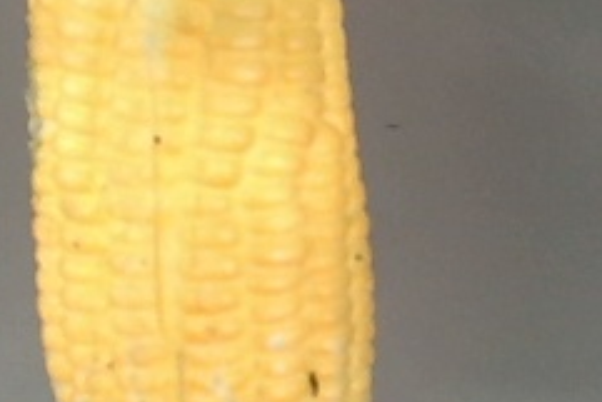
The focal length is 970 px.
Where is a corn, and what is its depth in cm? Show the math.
Location: (203, 275)
Endpoints: (41, 303), (370, 286)
Size in the image = √((370 − 41)² + (303 − 286)²) = 329 px
Real size ≈ 4.3 cm
Distance = focal length × real size ÷ size in the image = 970 × 4.3 ÷ 329 = 12.7 cm
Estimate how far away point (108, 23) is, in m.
0.112
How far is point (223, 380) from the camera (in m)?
0.119
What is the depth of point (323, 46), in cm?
12.1
